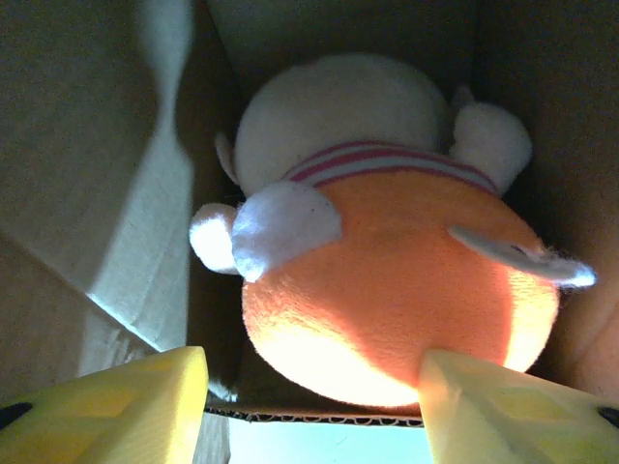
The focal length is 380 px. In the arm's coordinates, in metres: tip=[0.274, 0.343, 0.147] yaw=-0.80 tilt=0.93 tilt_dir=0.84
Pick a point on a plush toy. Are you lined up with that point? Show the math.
Plush toy: at (387, 291)
Where the gripper would land, going straight down: (313, 367)
Error right in the picture: about 0.018 m
Error up in the picture: about 0.016 m
Picture right, in the arm's axes = (cos(yaw), sin(yaw)) = (cos(-0.80), sin(-0.80)) = (0.697, -0.717)
Picture up, in the arm's axes = (-sin(yaw), cos(yaw)) = (0.717, 0.697)
Move = error right * picture right + error up * picture up = 0.018 * (0.697, -0.717) + 0.016 * (0.717, 0.697) = (0.024, -0.002) m
New position = tip + move = (0.274, 0.343) + (0.024, -0.002) = (0.298, 0.341) m
Length of the move = sqrt(0.024^2 + (-0.002)^2) = 0.024 m
Lined up (within 0.02 m)? 0.024 >= 0.02, so no
